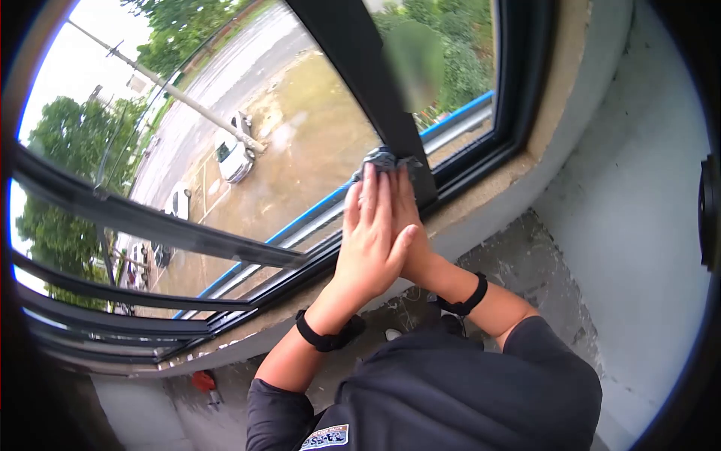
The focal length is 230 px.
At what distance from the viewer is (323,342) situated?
28.4 centimetres

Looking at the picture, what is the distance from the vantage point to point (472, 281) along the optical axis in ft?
1.130

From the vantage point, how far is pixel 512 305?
0.326 metres

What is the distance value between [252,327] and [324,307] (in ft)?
1.807

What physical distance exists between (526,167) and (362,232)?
18.43 inches

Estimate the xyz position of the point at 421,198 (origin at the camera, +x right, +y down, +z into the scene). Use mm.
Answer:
(124, -35, 491)

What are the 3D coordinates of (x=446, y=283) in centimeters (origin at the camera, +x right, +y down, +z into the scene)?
(13.0, 10.8, 33.6)

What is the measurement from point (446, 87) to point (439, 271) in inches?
218.81

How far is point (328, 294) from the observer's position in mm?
298

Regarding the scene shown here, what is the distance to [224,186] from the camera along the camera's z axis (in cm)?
843.8

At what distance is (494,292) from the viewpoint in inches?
13.37

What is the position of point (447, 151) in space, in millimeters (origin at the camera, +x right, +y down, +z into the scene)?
(221, -168, 572)

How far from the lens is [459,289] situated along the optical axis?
0.337 m

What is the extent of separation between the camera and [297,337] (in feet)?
0.956

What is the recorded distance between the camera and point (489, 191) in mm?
493
